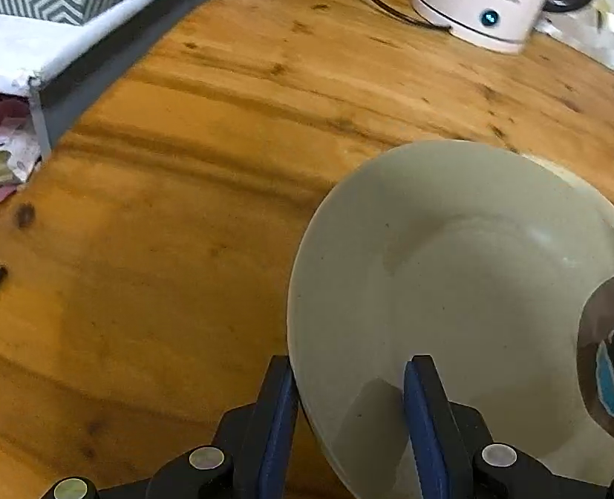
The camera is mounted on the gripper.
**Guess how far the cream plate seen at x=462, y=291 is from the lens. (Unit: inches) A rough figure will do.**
6in

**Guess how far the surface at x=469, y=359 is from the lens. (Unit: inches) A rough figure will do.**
6in

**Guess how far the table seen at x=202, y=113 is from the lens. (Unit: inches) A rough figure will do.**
11in

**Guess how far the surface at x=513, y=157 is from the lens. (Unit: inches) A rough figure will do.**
7in

